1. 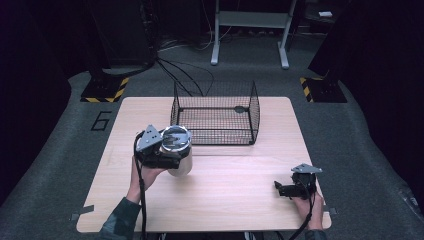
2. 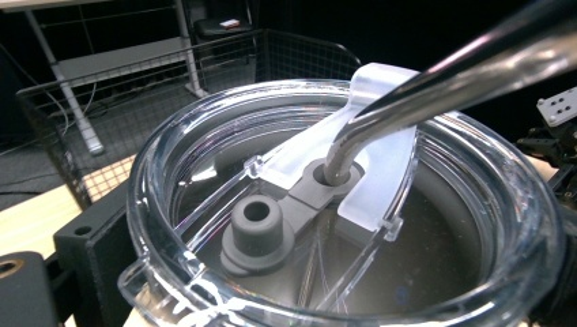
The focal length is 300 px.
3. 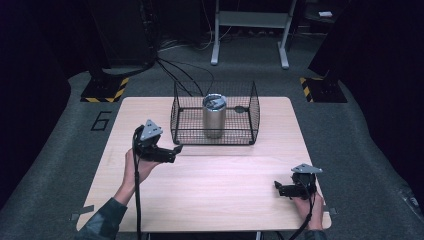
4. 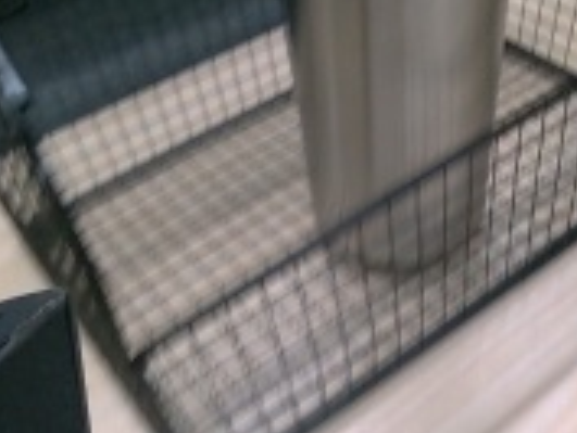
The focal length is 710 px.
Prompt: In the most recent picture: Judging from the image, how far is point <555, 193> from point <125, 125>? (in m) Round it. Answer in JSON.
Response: {"value_m": 0.3}

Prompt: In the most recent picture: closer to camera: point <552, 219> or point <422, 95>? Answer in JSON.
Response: {"value": "point <422, 95>"}

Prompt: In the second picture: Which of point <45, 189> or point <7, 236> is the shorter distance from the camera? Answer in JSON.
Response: {"value": "point <7, 236>"}

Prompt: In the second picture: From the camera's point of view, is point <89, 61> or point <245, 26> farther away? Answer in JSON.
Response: {"value": "point <245, 26>"}

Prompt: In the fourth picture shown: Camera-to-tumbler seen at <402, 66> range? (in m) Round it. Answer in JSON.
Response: {"value_m": 0.3}

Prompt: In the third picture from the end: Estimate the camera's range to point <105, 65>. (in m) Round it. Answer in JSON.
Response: {"value_m": 1.7}

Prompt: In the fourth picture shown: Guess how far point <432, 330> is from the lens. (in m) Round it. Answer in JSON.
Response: {"value_m": 0.3}

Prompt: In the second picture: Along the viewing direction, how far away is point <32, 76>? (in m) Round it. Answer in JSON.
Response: {"value_m": 1.6}

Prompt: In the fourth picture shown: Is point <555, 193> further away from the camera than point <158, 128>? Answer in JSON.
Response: {"value": false}

